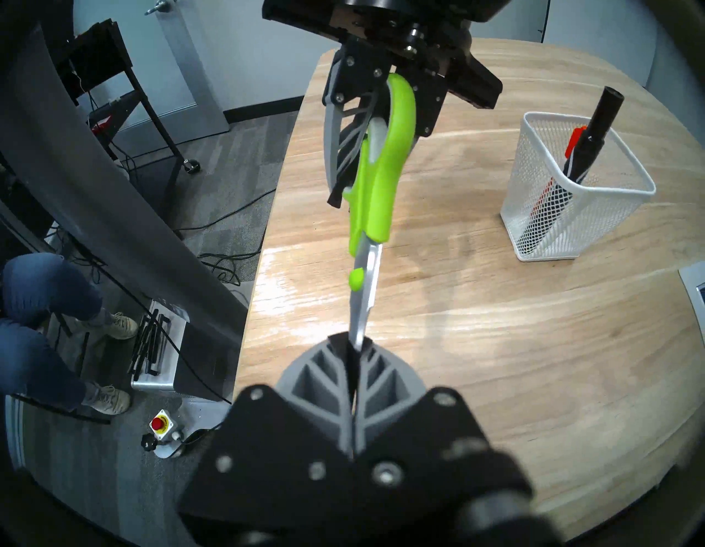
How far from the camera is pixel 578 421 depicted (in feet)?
0.555

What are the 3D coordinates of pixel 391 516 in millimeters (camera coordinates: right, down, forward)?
(8, 45, 41)

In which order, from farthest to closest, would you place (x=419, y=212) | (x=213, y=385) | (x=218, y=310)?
1. (x=213, y=385)
2. (x=218, y=310)
3. (x=419, y=212)

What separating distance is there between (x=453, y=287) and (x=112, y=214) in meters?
0.446

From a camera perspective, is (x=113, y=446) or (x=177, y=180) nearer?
(x=113, y=446)

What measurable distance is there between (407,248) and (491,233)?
91mm

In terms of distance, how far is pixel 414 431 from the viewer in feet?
0.201

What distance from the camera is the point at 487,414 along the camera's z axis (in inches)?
7.28

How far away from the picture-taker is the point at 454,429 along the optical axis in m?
0.061

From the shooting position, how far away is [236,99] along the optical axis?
1808mm

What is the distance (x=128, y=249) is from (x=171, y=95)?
1.922 metres

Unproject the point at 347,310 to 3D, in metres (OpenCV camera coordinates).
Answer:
(-0.001, 0.040, 0.243)

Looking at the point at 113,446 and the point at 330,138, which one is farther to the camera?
the point at 113,446

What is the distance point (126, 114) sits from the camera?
1070 millimetres

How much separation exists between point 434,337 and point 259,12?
2.058m

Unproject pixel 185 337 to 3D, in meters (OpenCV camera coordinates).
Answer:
(-0.449, 0.195, 0.694)

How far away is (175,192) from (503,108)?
1763 millimetres

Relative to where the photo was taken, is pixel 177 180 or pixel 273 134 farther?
pixel 273 134

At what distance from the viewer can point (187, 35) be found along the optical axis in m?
1.294

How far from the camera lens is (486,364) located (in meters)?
0.205

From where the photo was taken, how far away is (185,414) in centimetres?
80.9

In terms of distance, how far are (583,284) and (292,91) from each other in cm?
213.0

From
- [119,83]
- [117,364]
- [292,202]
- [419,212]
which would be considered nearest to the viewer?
[419,212]
